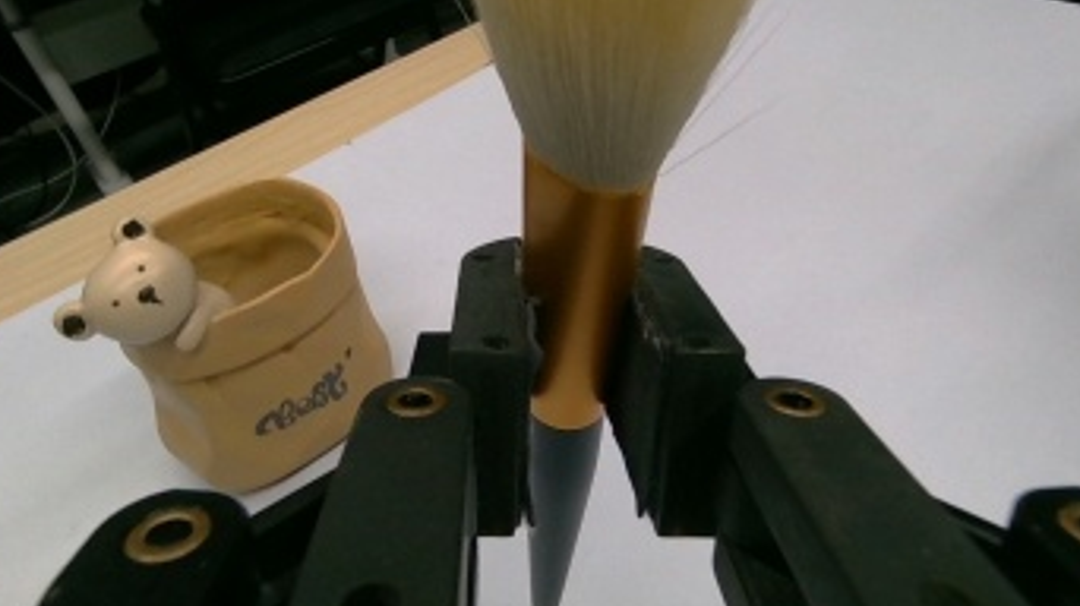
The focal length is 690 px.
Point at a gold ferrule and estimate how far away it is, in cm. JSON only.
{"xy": [582, 225], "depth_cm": 8.4}
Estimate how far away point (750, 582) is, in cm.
7.5
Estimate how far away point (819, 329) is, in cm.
26.7
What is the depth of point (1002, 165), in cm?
32.7
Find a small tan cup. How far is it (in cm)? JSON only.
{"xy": [257, 396], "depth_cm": 21.1}
